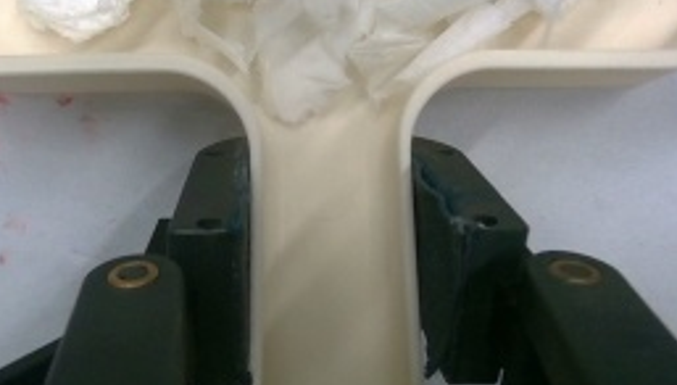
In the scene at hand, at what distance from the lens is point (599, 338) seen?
61 millimetres

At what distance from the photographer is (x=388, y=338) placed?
0.090 meters

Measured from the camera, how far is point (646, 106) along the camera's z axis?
0.115 metres

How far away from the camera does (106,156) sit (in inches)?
4.15

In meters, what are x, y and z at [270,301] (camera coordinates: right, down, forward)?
(-0.011, 0.018, 0.091)

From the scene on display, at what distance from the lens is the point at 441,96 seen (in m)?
0.104

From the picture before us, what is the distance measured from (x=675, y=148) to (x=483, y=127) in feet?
0.124

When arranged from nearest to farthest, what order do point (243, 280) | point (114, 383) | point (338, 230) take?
point (114, 383)
point (243, 280)
point (338, 230)

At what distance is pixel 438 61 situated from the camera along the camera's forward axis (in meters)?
0.099

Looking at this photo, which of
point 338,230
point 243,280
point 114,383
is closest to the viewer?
point 114,383

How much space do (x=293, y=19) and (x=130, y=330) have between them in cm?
6.0

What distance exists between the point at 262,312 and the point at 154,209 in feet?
0.113

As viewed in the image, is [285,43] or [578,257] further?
[285,43]

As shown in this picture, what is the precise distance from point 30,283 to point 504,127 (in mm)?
94

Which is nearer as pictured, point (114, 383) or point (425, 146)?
point (114, 383)

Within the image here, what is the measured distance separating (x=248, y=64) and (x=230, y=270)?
41mm

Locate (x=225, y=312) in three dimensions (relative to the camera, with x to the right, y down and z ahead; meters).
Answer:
(-0.015, 0.016, 0.073)

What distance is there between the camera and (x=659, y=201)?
11.3 centimetres

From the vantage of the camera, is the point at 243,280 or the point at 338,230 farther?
the point at 338,230

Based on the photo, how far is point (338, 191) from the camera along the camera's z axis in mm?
96

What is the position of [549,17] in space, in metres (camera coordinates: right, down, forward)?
(0.036, -0.030, 0.104)

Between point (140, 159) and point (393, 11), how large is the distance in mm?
53

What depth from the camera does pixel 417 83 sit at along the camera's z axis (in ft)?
0.322
